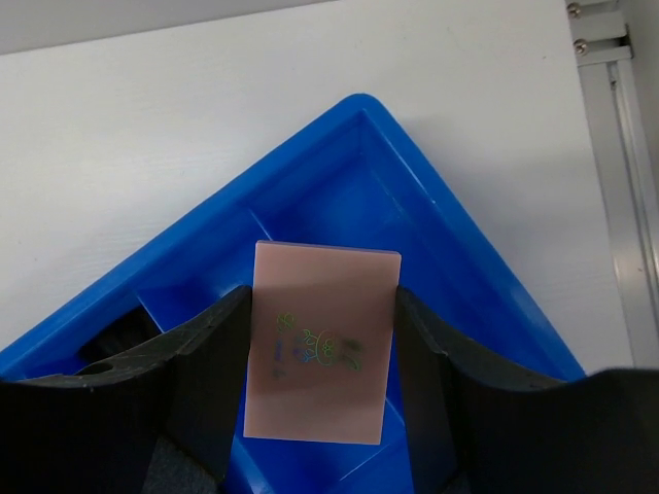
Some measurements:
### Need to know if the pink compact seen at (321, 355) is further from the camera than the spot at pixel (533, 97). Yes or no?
No

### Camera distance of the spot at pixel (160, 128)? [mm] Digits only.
297

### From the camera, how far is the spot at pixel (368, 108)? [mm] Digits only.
209

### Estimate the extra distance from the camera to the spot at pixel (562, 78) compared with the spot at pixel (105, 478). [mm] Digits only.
233

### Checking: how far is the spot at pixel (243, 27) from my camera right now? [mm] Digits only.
300

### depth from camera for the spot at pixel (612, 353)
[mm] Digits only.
282

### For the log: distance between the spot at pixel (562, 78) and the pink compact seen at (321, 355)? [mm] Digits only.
277

